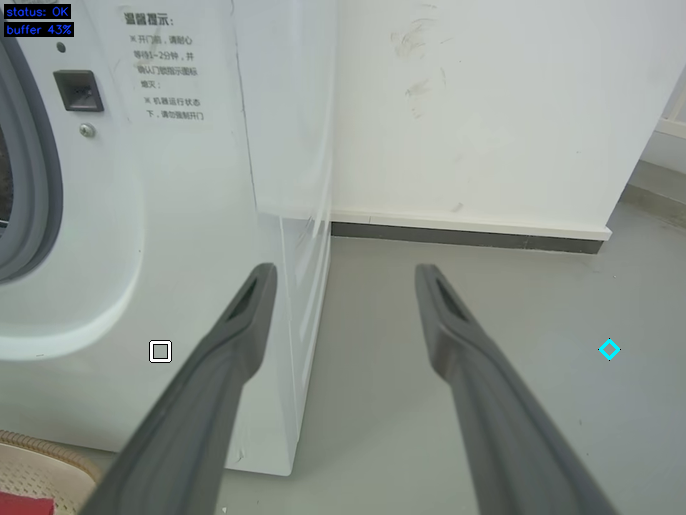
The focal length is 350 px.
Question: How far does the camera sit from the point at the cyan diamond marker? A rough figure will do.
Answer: 0.67 m.

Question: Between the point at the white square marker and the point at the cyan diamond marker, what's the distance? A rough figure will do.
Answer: 0.78 m.

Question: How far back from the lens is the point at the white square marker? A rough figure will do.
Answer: 0.31 m.

